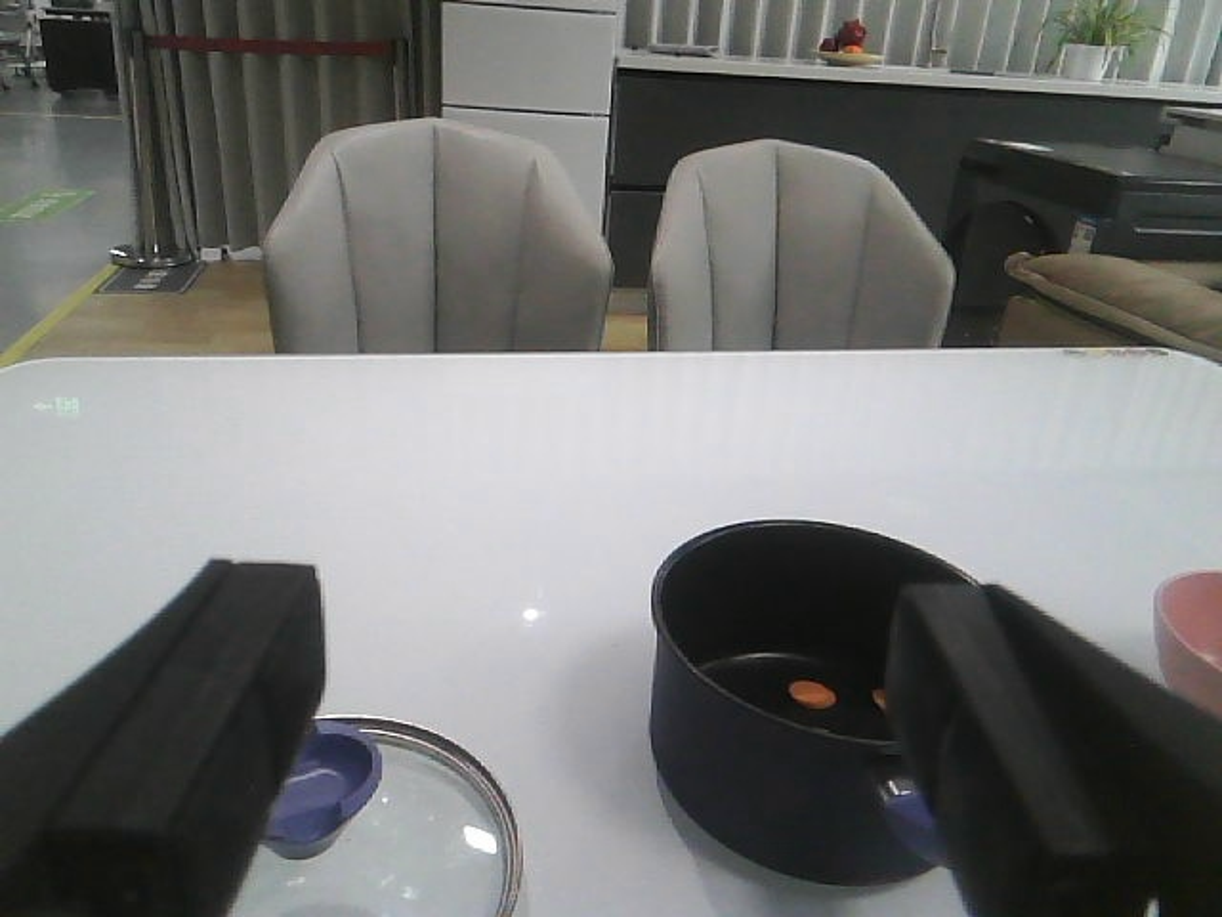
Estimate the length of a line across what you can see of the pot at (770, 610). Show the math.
True span ≈ 17.4 cm
Edge pixels: (771, 867), (820, 523)
Span in the image = √((820 − 771)² + (867 − 523)²) = 347 px
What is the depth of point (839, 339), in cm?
148.7
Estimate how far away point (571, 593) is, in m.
0.584
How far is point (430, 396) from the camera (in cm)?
86.0
